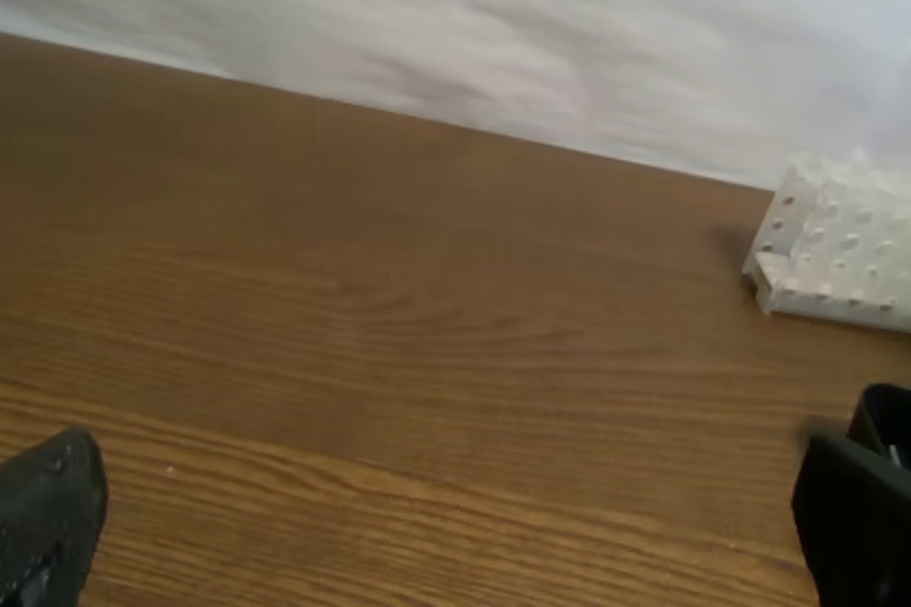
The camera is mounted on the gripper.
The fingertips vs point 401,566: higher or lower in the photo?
higher

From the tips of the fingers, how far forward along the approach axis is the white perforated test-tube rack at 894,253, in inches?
13

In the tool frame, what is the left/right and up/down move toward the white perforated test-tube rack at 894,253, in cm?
26 to the right and 14 down

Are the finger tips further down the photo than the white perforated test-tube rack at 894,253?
yes

